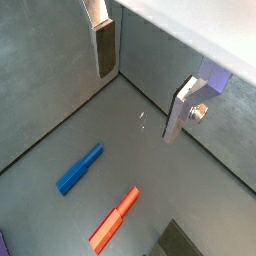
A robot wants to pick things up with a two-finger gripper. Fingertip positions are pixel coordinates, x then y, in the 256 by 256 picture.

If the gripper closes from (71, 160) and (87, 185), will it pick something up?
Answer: Yes

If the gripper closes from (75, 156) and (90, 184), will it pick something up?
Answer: Yes

